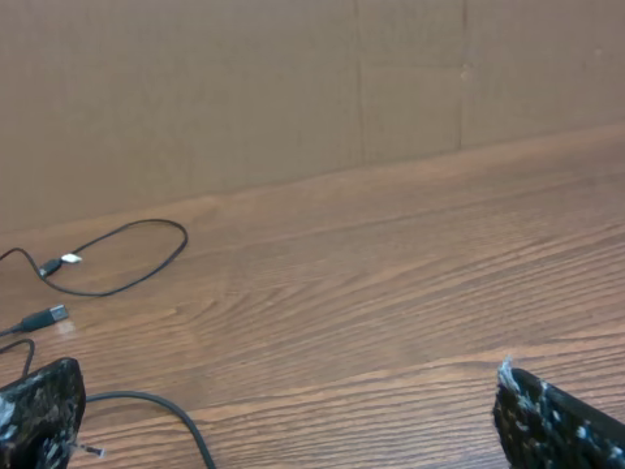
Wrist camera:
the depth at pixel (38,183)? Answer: Measured from the camera, pixel (38,183) is 22.6 inches away.
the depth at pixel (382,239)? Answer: Measured from the camera, pixel (382,239) is 18.0 inches away.
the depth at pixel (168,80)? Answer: Measured from the camera, pixel (168,80) is 21.2 inches away.
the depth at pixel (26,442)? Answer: Measured from the camera, pixel (26,442) is 2.9 inches away.
